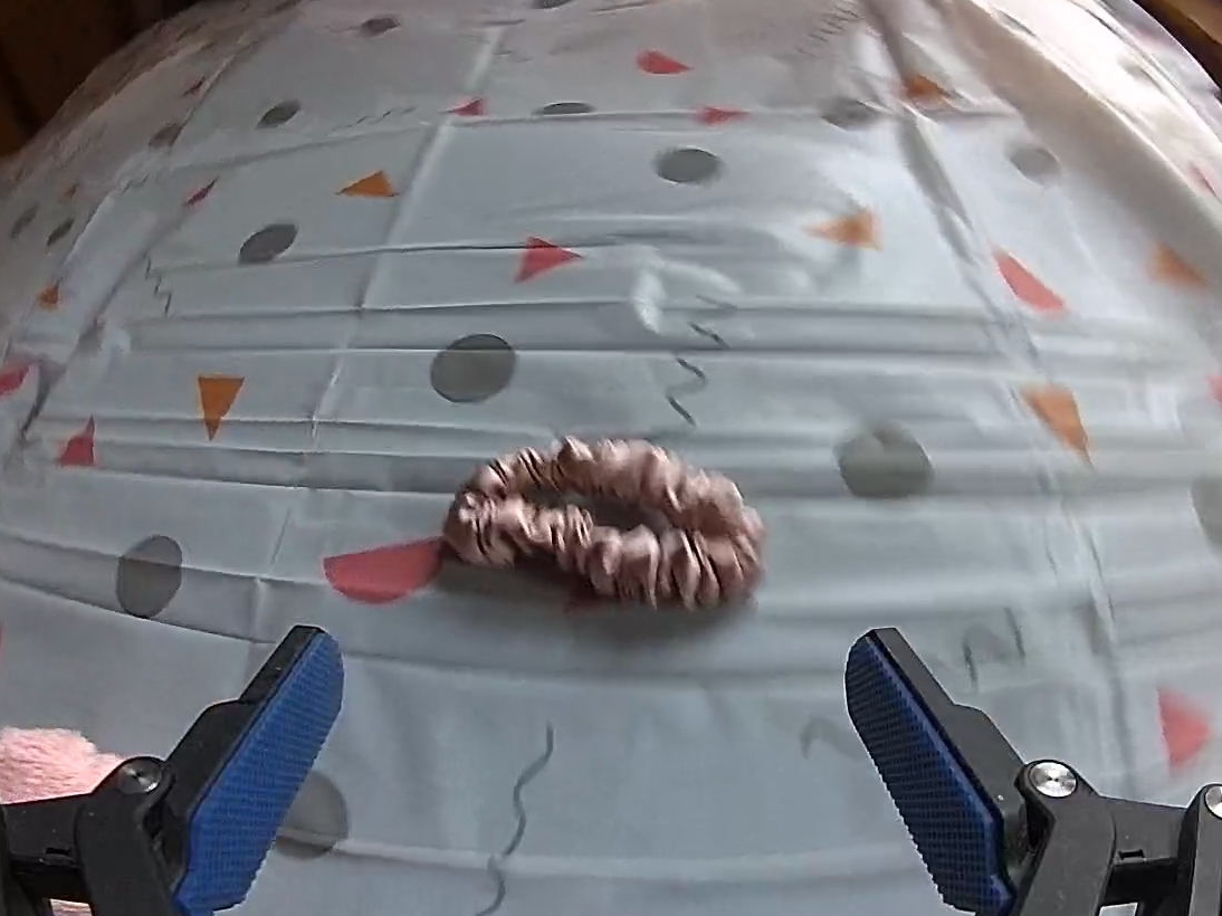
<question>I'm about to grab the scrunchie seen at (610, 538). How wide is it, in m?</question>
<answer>0.044 metres</answer>
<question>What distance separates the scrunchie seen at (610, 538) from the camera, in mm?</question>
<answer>178 millimetres</answer>
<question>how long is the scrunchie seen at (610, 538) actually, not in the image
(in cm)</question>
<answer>8.4 centimetres</answer>
